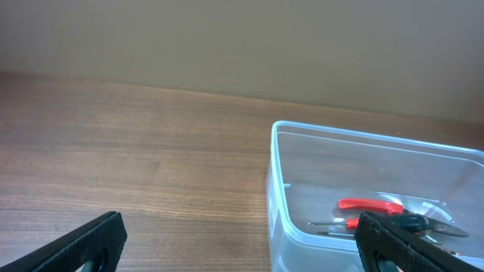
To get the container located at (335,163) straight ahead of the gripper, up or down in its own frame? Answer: down
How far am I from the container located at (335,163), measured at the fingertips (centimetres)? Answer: 29.7
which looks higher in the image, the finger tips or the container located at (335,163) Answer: the container located at (335,163)
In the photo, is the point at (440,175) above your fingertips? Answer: yes
